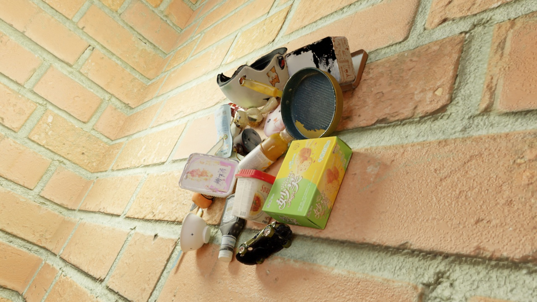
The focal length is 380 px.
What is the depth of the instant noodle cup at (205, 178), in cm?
122.3
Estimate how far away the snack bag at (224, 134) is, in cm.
138.2
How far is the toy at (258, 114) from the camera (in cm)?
123.8
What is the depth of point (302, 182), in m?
0.884
